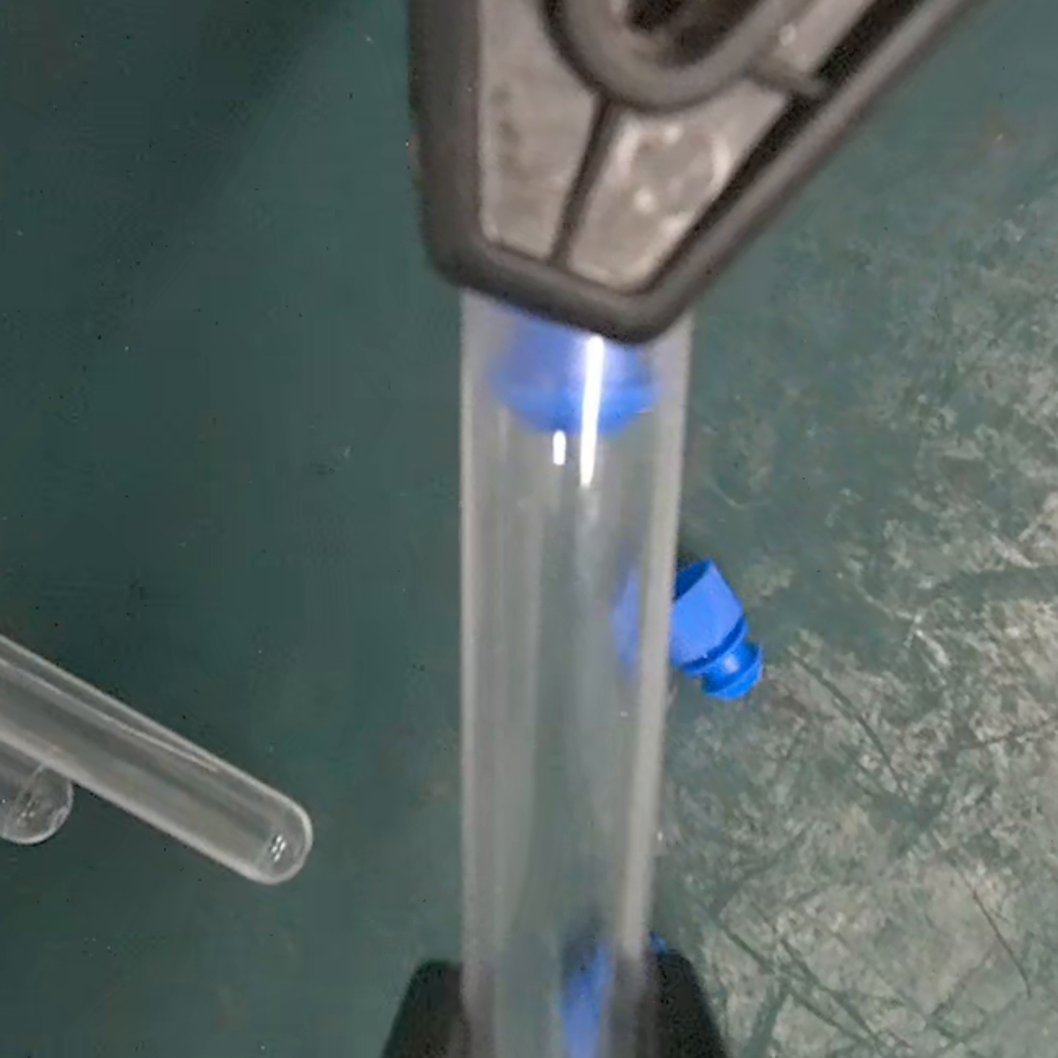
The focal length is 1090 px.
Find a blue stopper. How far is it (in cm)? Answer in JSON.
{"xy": [719, 657], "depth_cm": 18.3}
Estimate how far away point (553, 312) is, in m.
0.063
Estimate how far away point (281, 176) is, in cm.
19.7
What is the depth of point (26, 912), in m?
0.191
